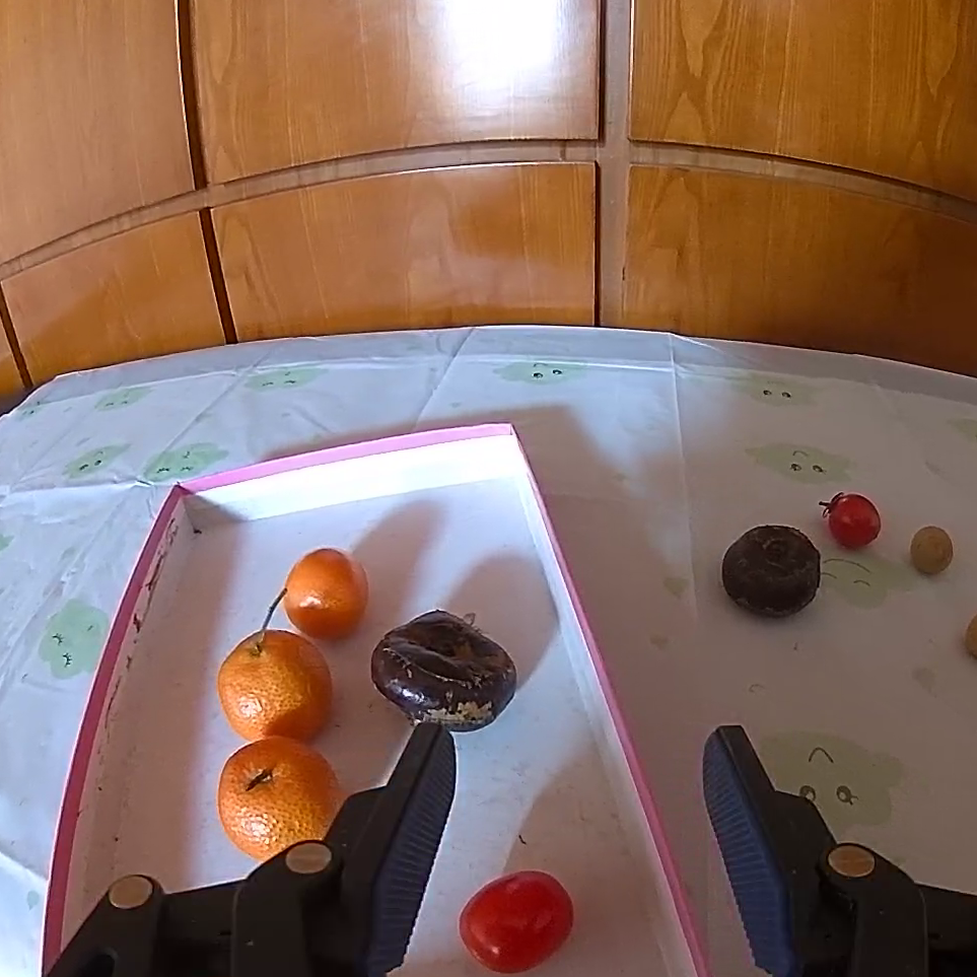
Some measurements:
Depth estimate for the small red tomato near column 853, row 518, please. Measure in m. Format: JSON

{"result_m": 0.288}

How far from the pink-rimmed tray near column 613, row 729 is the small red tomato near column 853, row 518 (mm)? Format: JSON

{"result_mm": 182}

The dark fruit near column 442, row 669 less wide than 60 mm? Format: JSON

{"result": true}

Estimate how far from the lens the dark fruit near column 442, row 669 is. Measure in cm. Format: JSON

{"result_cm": 18.8}

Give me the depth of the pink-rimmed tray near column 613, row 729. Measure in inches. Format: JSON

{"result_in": 7.1}

